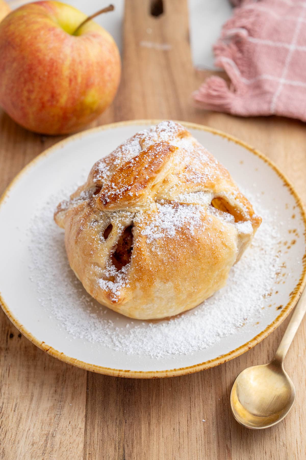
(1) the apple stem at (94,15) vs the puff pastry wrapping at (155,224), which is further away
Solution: The apple stem.
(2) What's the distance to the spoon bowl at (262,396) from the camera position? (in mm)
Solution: About 317 millimeters.
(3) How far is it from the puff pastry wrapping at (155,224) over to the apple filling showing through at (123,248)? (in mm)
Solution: About 22 millimeters.
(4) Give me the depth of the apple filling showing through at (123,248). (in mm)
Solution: About 329 millimeters.
